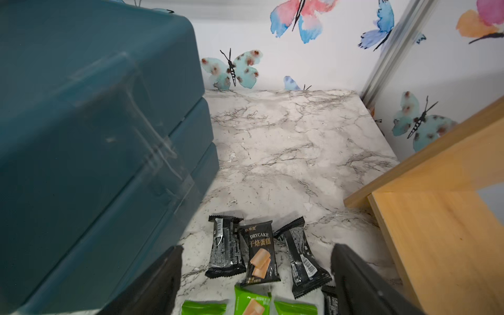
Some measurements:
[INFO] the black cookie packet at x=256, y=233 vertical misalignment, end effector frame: 4 inches down
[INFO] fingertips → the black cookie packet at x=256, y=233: 6 inches
